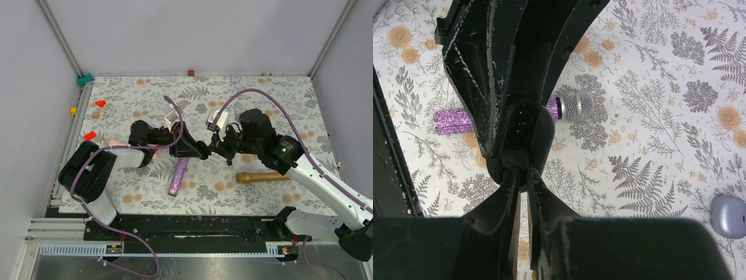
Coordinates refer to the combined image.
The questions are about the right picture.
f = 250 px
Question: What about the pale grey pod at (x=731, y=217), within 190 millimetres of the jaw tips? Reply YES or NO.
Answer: NO.

